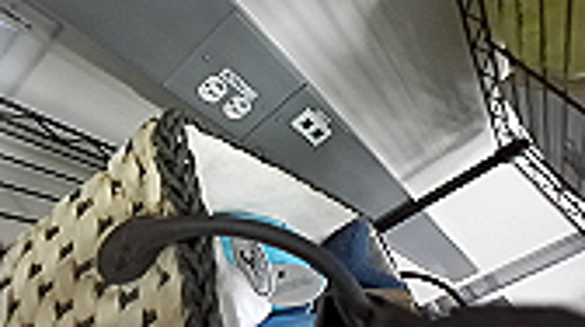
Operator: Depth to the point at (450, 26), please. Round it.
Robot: 0.45m.
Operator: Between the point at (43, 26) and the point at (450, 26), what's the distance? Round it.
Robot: 0.50m.
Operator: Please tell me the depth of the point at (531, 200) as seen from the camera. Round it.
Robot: 0.96m.
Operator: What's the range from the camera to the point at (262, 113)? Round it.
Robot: 0.41m.
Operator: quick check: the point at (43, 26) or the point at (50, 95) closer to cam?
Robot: The point at (43, 26).
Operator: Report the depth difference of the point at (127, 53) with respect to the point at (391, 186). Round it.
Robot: -0.33m.
